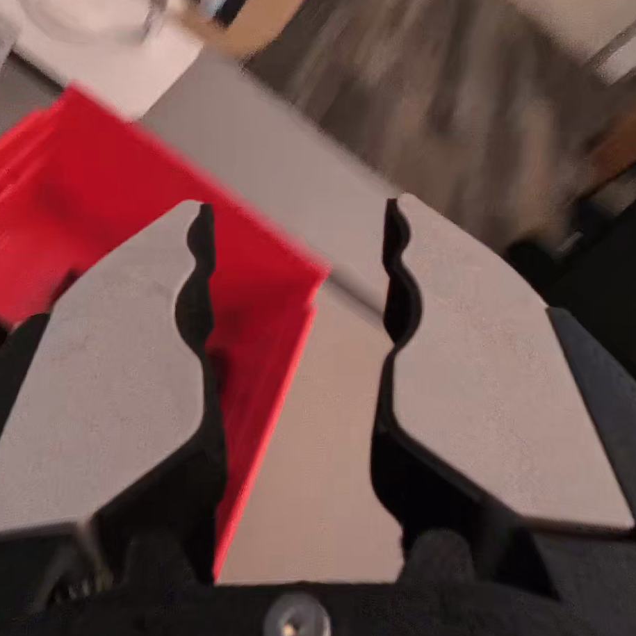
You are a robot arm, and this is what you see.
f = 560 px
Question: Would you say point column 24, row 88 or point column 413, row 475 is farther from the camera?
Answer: Point column 24, row 88.

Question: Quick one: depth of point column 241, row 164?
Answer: 53.3 centimeters.

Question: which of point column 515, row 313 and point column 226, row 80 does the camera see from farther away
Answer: Point column 226, row 80.

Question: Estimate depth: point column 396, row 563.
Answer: 46.7 centimeters.

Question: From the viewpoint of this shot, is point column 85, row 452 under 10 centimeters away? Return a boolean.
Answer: True

